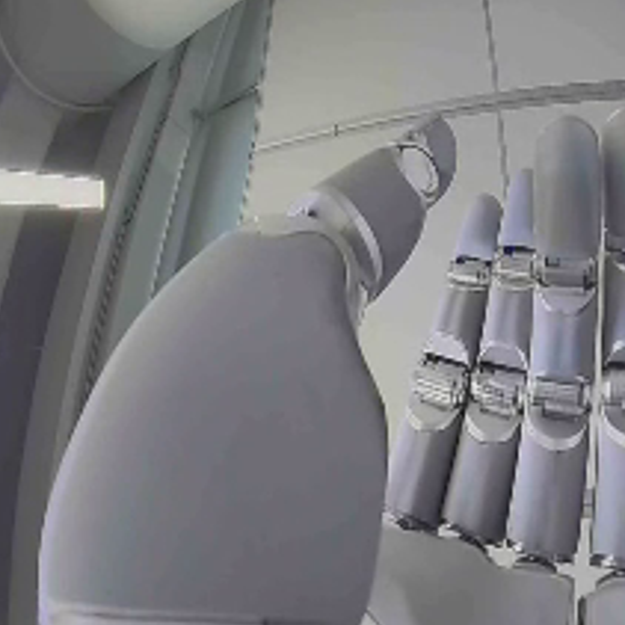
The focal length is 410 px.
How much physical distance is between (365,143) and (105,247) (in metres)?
1.224

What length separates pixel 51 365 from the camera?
157.8 centimetres

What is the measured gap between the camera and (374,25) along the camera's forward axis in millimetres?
1289

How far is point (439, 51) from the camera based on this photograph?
1.134m

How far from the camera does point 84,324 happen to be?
1.581 m

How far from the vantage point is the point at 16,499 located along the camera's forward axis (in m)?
1.492

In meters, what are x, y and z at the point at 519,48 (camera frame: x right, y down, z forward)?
(0.607, -0.636, 0.999)

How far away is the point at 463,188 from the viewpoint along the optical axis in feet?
3.272

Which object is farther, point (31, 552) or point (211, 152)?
point (211, 152)

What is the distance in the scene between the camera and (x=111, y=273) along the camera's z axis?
1742 millimetres

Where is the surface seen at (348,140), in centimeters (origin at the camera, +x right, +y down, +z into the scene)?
(10.8, -43.9, 123.4)

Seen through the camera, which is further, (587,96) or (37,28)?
(37,28)

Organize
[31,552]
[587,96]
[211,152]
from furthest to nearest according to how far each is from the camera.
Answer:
[211,152] → [31,552] → [587,96]

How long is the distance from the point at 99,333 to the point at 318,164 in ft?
3.717

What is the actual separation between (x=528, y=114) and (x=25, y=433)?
2.175m

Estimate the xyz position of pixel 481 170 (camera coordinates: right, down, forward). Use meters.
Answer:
(0.452, -0.310, 0.997)

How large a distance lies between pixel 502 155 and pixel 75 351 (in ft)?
5.458

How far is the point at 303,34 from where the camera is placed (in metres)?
1.457

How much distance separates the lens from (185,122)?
2131 millimetres

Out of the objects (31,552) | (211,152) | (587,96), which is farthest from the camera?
(211,152)

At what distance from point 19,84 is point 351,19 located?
5.133 ft

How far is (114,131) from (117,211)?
43.7cm
